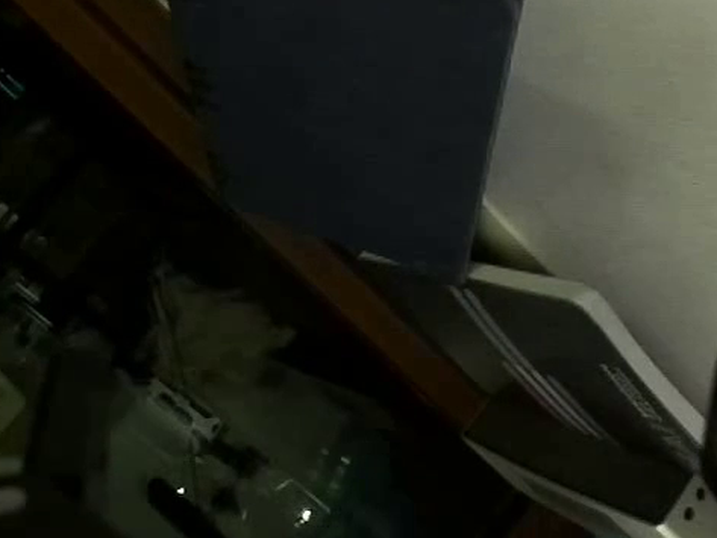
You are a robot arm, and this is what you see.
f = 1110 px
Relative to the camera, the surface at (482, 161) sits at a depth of 0.460 m.
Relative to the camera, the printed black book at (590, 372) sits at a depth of 0.539 m.
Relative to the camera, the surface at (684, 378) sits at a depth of 0.596 m.
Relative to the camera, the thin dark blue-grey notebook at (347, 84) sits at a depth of 0.459 m.
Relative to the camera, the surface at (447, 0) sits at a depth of 0.395 m.
